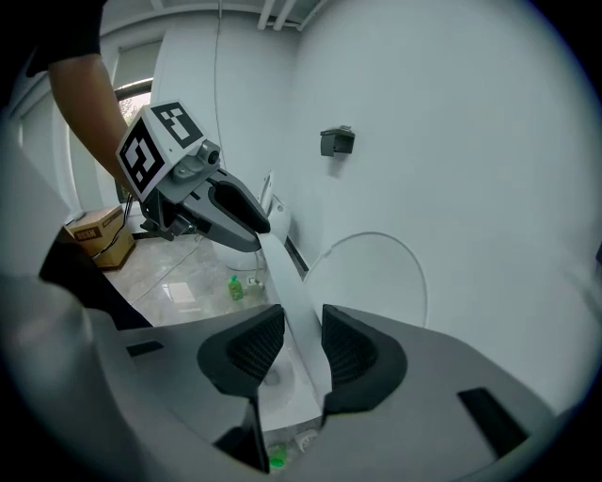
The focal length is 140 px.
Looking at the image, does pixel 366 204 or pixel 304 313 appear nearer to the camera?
pixel 304 313

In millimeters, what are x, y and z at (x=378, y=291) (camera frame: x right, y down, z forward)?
(151, 108, 254)

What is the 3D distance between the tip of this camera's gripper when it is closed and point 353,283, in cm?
24.4

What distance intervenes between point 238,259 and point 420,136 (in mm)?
1291

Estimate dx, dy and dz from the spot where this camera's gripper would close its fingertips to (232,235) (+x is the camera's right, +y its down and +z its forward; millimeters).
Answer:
(-67, -54, 36)

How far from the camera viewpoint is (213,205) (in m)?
0.139

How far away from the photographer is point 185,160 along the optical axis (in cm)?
11.6

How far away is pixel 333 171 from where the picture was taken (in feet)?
2.580

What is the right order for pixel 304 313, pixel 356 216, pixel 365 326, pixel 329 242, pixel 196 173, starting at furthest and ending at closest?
pixel 329 242 > pixel 356 216 > pixel 196 173 > pixel 304 313 > pixel 365 326

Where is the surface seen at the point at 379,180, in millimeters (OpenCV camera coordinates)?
(317, -235, 525)

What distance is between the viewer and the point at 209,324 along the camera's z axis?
0.215 feet

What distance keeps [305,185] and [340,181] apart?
435 millimetres

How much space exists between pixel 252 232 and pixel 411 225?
517 millimetres

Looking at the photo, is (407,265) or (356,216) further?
(356,216)

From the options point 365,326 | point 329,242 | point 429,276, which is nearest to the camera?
point 365,326

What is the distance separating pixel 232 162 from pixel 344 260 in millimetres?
1630

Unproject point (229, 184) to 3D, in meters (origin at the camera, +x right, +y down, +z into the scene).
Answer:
(-0.100, -0.071, 0.175)

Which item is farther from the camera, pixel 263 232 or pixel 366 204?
pixel 366 204

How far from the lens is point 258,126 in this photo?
50.72 inches

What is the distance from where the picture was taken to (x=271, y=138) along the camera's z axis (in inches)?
55.10

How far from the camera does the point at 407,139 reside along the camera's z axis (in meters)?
0.377

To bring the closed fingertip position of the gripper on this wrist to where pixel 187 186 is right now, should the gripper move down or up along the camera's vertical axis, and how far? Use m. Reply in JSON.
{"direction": "up", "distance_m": 0.105}

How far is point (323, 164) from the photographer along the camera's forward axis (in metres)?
0.864

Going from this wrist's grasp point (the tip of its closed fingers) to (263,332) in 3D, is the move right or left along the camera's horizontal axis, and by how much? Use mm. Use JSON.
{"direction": "left", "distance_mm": 18}

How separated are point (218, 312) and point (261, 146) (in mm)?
1633

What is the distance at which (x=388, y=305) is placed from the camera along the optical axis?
23.2cm

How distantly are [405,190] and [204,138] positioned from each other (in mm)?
573
